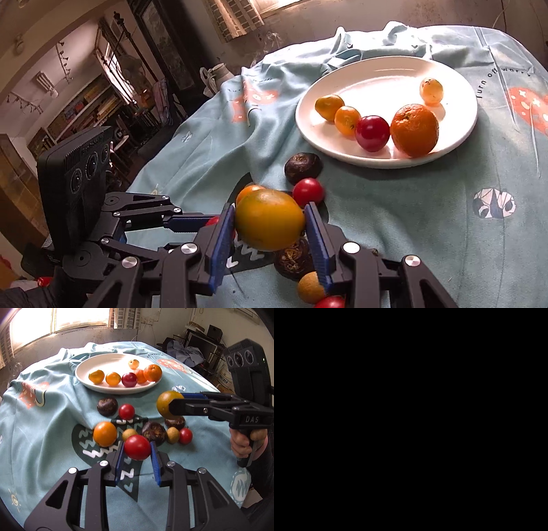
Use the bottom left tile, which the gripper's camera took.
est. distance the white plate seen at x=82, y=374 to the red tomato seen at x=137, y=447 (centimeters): 26.5
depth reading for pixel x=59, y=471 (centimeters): 11.4
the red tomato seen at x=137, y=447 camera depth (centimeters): 10.7
